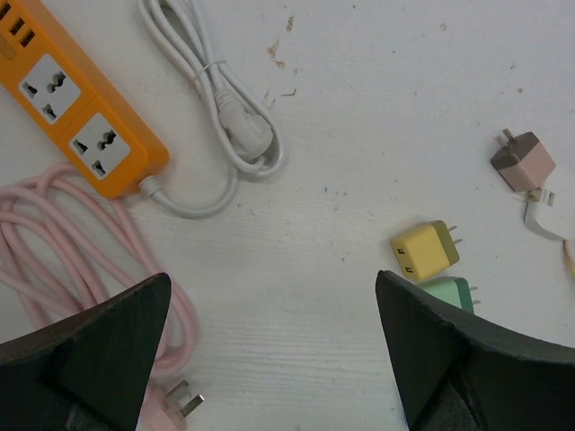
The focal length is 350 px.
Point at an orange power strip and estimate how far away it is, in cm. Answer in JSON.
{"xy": [76, 108], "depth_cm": 23.1}
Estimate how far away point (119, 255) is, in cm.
26.6
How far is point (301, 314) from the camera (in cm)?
29.5
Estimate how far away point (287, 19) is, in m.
0.316
